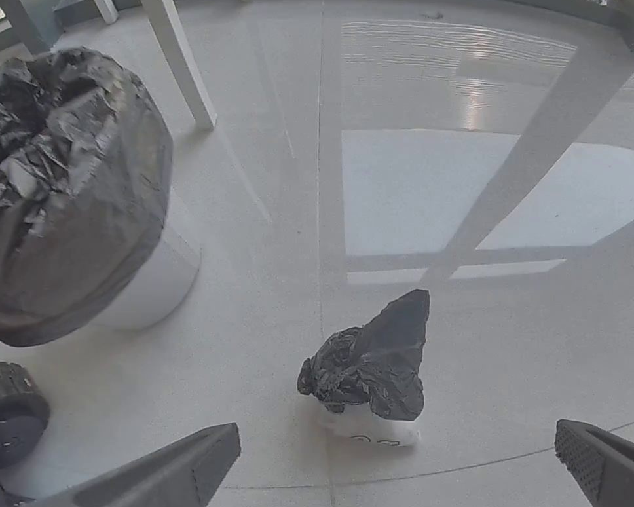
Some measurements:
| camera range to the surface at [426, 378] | 13.6 inches |
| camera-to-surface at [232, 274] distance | 16.6 inches |
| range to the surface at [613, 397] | 11.8 inches |
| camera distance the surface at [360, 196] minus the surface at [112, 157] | 9.3 inches |
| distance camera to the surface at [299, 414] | 13.8 inches |
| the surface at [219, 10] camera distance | 25.3 inches |
